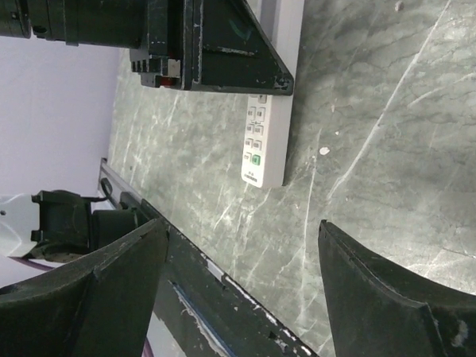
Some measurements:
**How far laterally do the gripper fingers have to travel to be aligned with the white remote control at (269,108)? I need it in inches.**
For the white remote control at (269,108): 0.6 inches right.

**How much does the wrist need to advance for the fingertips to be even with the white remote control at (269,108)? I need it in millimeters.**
118 millimeters along the approach axis.

